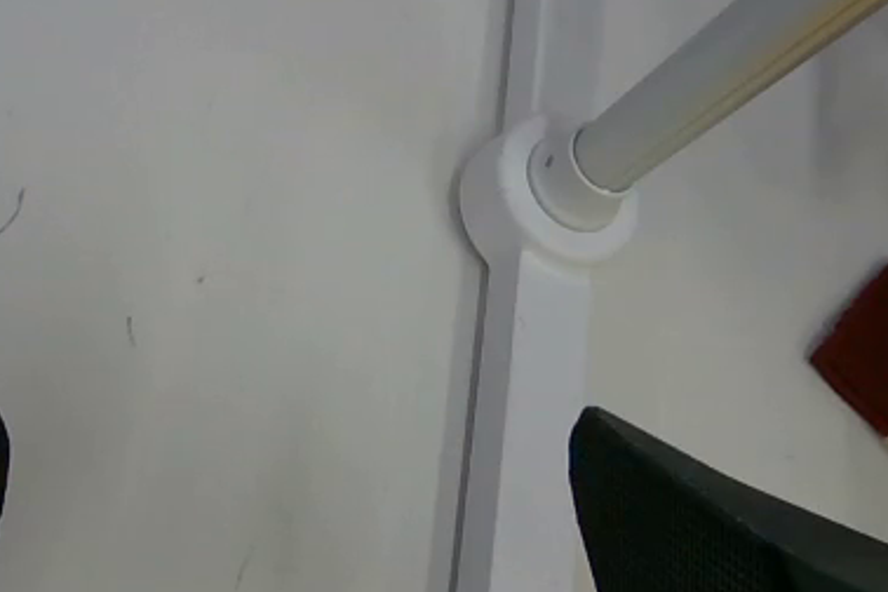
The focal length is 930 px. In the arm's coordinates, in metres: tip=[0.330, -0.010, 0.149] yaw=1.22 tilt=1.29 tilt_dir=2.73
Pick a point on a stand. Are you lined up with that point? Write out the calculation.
Stand: at (518, 459)
Going straight down, the gripper lands at: (189, 559)
Offset right in the picture ≈ 0.095 m
Offset up in the picture ≈ 0.031 m
Picture right, in the arm's axes = (cos(yaw), sin(yaw)) = (cos(1.22), sin(1.22)) = (0.344, 0.939)
Picture up, in the arm's axes = (-sin(yaw), cos(yaw)) = (-0.939, 0.344)
Move = offset right × picture right + offset up × picture up = 0.095 × (0.344, 0.939) + 0.031 × (-0.939, 0.344) = (0.004, 0.100) m
Goal = tip + move = (0.330, -0.010) + (0.004, 0.100) = (0.334, 0.090) m
Length of the move = √(0.004² + 0.100²) = 0.100 m
Lined up (within 0.02 m)? 0.100 ≥ 0.02, so no
